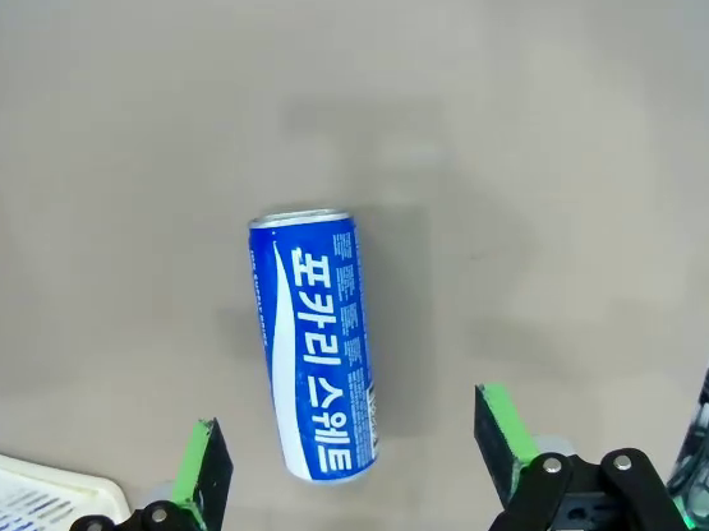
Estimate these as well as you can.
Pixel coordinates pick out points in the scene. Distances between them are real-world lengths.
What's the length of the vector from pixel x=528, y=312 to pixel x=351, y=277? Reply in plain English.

Straight line: 11.0 cm.

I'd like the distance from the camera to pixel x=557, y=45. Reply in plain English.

Approximately 22.0 cm.

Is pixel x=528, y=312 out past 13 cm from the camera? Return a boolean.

true

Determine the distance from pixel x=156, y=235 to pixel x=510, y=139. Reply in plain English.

It's about 20.6 cm.

